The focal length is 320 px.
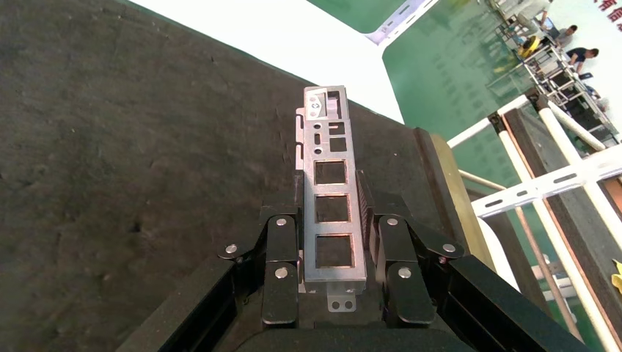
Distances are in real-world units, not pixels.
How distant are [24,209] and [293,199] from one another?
4.17 inches

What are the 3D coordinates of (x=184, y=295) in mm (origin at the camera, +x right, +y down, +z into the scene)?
(-36, 32, 89)

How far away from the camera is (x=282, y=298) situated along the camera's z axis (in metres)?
0.088

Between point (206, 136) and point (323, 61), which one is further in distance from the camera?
point (323, 61)

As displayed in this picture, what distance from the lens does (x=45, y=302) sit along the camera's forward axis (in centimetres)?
11.5

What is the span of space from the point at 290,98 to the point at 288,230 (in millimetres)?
169

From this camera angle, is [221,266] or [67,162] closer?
[221,266]

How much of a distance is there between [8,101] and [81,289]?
8.8cm

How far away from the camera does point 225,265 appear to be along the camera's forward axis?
0.101m

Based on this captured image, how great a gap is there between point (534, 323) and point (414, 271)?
0.032 meters

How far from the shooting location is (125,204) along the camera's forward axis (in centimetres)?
14.7

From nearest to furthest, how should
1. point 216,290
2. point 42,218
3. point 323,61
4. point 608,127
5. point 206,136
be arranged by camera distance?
1. point 216,290
2. point 42,218
3. point 206,136
4. point 323,61
5. point 608,127

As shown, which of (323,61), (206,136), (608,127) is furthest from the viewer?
(608,127)

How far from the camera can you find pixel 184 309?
0.085 m

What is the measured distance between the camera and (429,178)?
35.0 cm

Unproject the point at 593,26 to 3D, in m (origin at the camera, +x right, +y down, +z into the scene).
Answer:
(4.235, -2.303, 4.764)

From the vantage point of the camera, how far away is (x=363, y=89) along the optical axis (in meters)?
0.603

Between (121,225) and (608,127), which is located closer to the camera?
(121,225)

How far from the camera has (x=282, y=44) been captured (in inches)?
20.13

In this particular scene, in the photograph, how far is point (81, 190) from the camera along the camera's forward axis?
0.453ft

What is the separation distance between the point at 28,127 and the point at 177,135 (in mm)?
64

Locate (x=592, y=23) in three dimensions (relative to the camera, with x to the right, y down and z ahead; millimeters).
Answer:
(4234, -2358, 4788)
